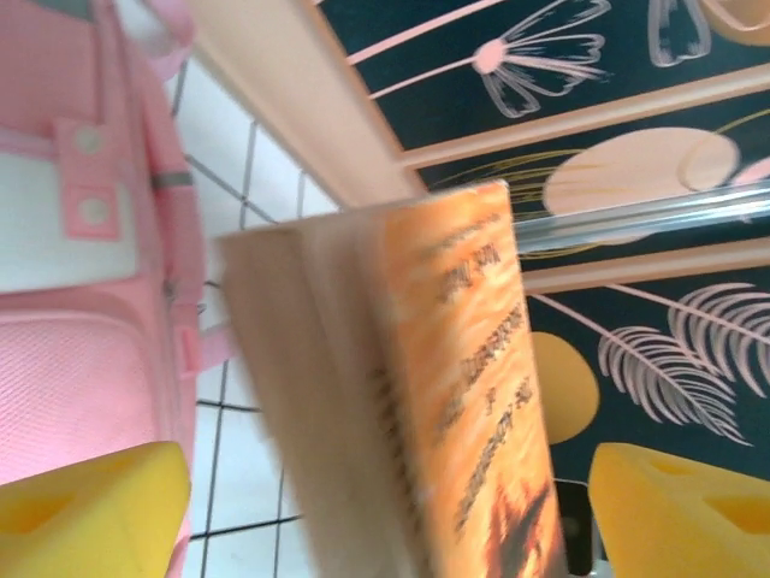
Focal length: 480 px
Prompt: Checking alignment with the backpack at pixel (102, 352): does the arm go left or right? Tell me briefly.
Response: Easy: left.

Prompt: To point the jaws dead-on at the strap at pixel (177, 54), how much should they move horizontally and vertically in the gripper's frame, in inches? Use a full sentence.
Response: The gripper should go 7.1 inches to the left and 2.9 inches up.

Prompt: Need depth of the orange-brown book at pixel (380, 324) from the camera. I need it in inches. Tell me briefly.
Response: Looks like 3.3 inches.

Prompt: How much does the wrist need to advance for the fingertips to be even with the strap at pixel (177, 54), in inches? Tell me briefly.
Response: 15.2 inches ahead.

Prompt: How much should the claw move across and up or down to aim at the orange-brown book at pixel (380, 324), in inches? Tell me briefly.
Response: Go 0.1 inches to the left and 1.2 inches up.

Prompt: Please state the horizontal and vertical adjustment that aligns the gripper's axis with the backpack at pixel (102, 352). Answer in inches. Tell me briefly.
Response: Shift 5.1 inches to the left and 1.9 inches down.

